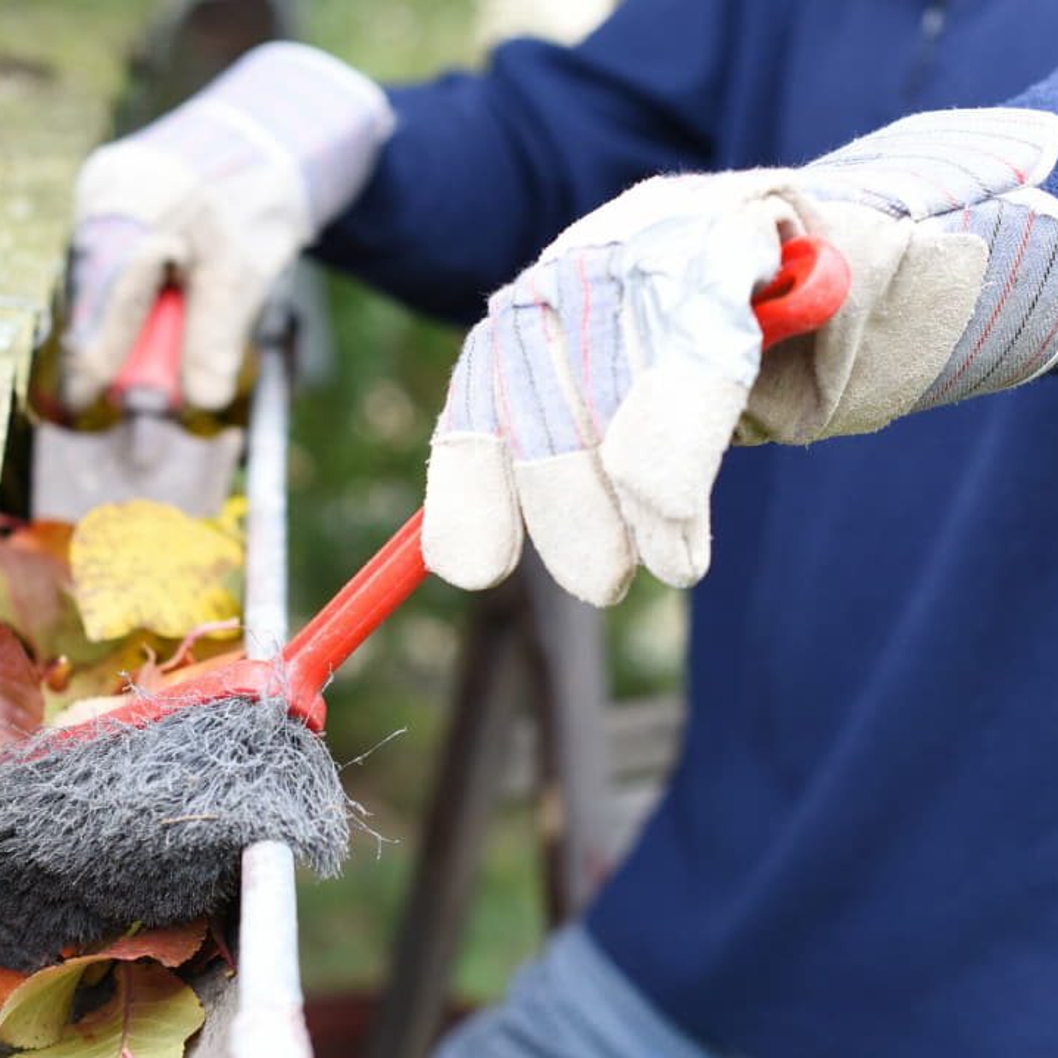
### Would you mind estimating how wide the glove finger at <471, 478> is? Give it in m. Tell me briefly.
Something like 0.025 metres.

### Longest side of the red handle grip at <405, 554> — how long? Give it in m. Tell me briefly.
It's about 0.214 metres long.

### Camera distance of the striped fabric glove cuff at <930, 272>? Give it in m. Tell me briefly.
Its depth is about 0.653 metres.

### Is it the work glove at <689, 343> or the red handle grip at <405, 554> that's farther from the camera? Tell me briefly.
The red handle grip is the more distant one.

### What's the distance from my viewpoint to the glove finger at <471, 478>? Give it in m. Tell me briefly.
I'd estimate 0.672 metres.

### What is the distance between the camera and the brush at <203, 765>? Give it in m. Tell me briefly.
About 0.669 metres.

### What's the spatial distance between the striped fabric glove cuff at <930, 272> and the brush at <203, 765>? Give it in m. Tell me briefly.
They're about 0.253 metres apart.

